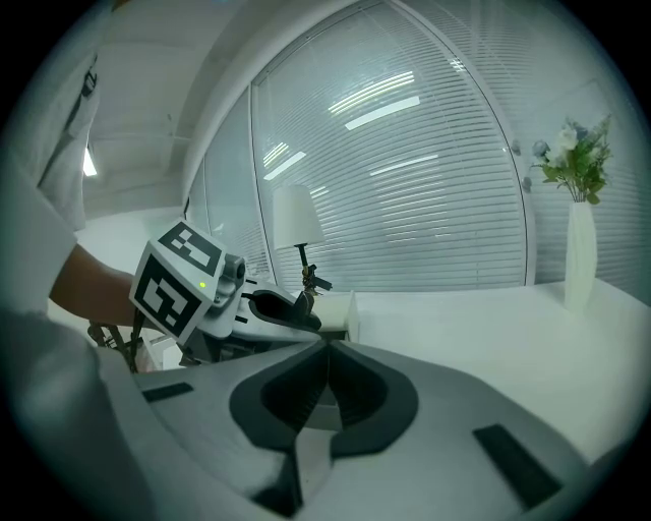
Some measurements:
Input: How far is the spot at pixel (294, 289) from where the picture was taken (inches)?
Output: Approximately 31.1 inches.
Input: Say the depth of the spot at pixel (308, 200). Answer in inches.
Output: 16.2 inches or so.
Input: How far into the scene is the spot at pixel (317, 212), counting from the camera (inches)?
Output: Depth: 24.0 inches.
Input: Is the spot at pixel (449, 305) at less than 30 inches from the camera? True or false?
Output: True
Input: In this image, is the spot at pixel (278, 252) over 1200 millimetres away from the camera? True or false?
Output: False
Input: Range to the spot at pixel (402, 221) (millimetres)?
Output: 440 millimetres.
